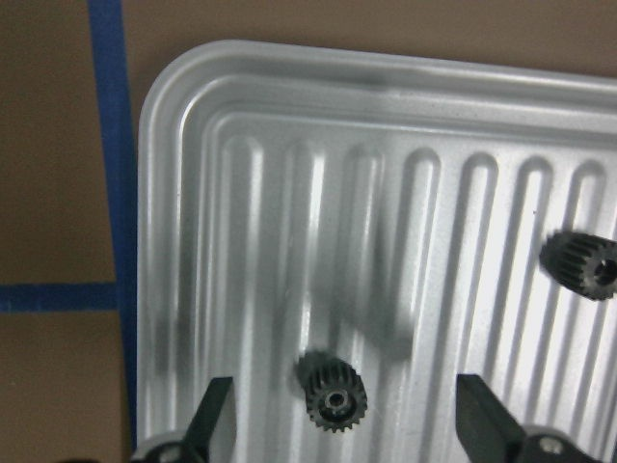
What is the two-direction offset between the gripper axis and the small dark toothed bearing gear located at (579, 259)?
The offset is 79 millimetres right and 50 millimetres up.
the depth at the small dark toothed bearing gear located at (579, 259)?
I'd estimate 150 millimetres.
